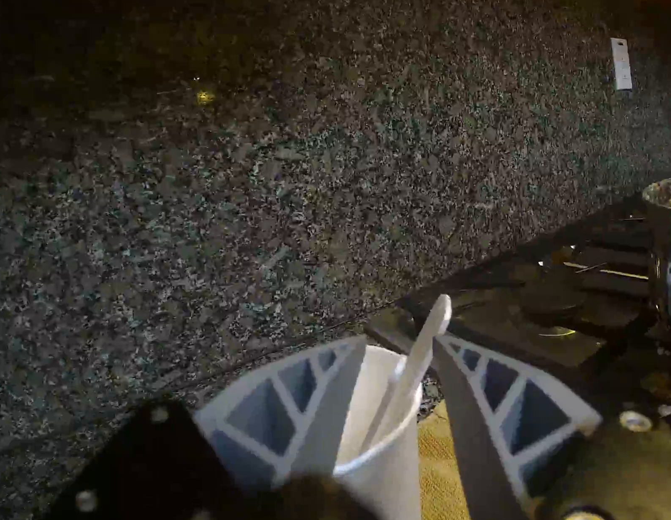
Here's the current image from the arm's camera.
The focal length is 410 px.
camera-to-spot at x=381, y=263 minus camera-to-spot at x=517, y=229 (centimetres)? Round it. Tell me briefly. Something like -11cm.
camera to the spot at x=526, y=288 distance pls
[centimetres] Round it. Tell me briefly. I'd estimate 44cm.
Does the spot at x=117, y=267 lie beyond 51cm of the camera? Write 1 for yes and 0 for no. 0
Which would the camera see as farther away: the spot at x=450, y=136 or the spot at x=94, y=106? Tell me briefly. The spot at x=450, y=136 is further.
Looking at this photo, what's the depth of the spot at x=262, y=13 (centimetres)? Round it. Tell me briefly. The depth is 42cm.
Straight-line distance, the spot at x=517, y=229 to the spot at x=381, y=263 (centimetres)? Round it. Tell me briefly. The distance is about 27cm.
